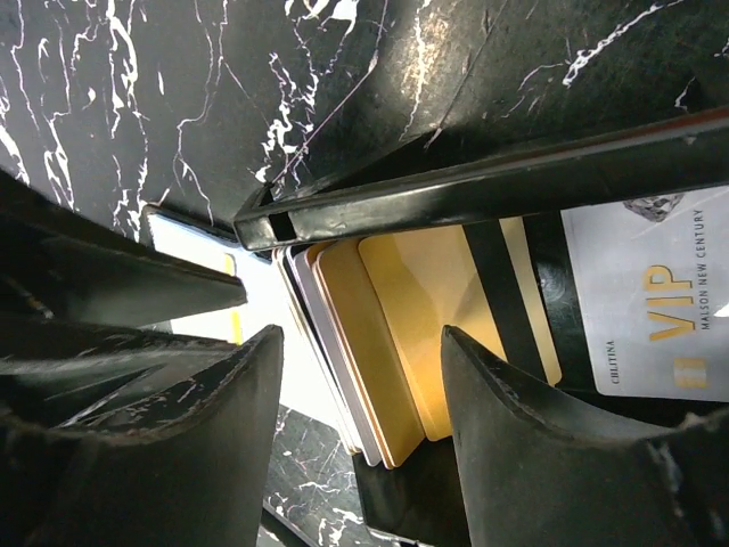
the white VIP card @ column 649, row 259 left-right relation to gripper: right
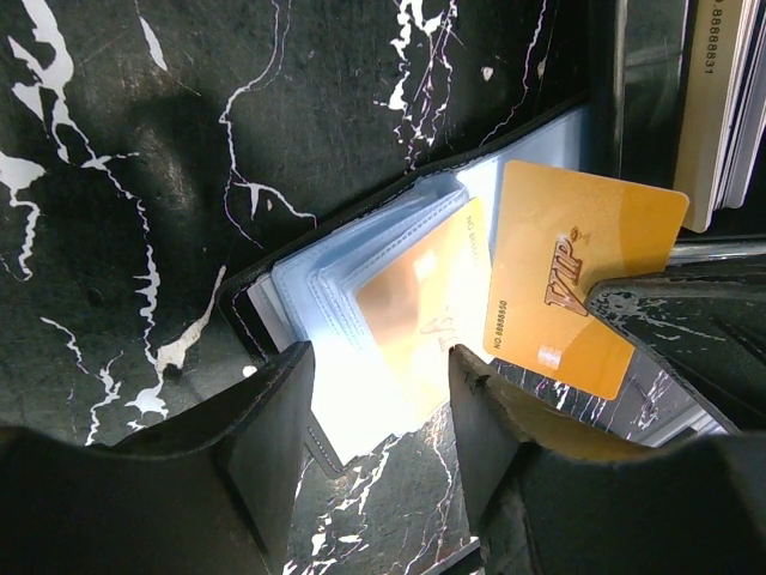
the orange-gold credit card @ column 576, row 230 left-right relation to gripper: right
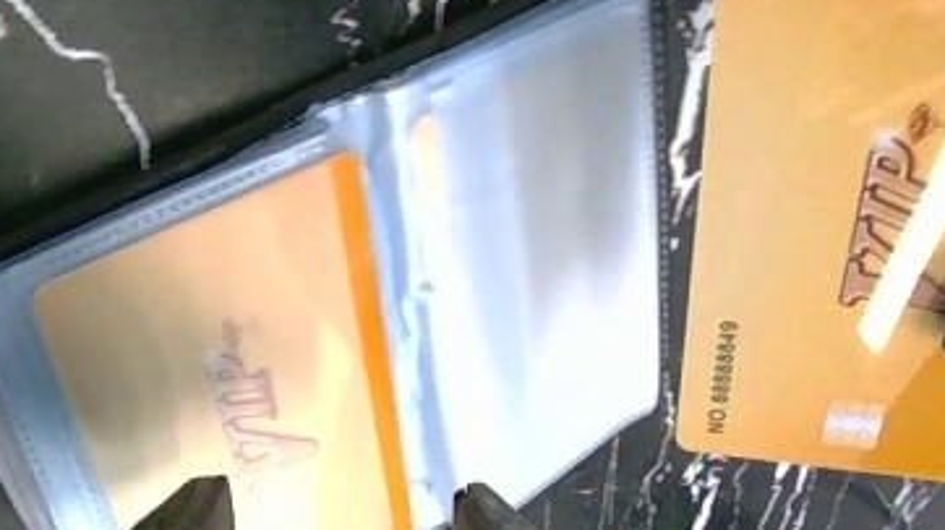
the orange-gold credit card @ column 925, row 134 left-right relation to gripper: right
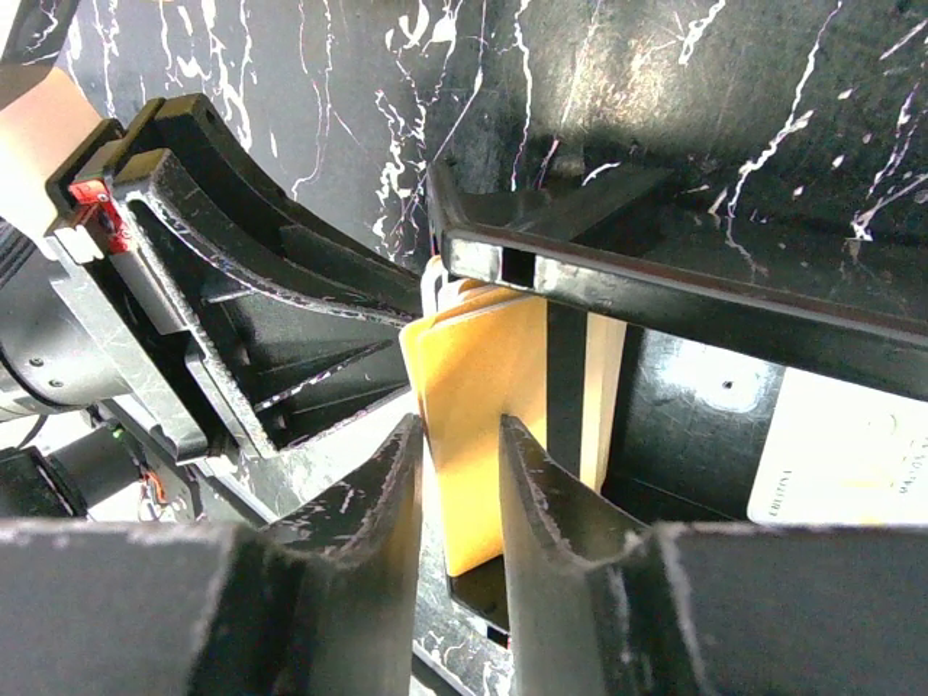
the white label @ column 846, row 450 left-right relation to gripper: right
